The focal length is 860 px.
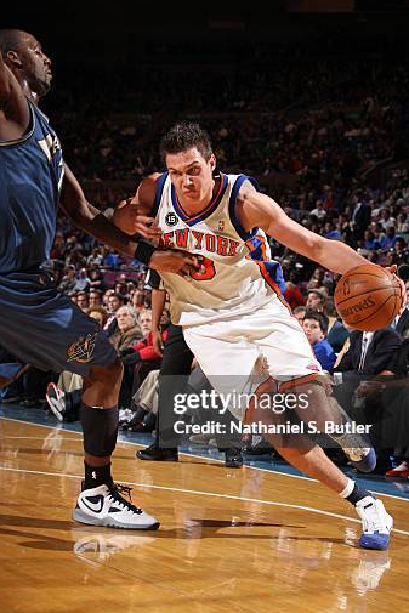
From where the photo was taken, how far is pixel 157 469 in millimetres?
5890

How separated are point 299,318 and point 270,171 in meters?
13.7

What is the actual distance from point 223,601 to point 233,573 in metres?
0.37

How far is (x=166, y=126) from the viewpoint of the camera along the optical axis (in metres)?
24.2

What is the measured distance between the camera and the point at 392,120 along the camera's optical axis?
20257mm

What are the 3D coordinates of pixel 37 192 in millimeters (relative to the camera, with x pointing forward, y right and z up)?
(3504, -681, 464)

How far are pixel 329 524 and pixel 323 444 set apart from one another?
6.89 ft

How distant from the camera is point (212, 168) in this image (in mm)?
4096

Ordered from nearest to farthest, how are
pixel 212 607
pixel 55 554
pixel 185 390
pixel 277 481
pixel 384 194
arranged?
1. pixel 212 607
2. pixel 55 554
3. pixel 277 481
4. pixel 185 390
5. pixel 384 194

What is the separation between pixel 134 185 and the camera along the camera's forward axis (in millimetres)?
21714

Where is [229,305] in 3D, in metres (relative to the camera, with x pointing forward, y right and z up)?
(4.08, 0.12, 0.01)

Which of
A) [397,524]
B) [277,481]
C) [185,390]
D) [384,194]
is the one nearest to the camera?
[397,524]

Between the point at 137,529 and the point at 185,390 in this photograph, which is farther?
the point at 185,390

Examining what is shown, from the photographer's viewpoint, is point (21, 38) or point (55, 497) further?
point (55, 497)

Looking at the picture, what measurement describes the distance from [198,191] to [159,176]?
0.35m

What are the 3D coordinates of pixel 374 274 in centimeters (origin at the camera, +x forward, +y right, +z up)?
(371, 73, 14)

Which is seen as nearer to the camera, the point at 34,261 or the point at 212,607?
the point at 212,607

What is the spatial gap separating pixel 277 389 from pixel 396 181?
1406 cm

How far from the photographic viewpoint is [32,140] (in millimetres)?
3476

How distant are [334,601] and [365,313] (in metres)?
1.28

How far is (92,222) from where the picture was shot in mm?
3910

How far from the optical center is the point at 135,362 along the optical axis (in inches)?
340

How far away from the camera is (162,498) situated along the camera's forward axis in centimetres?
479
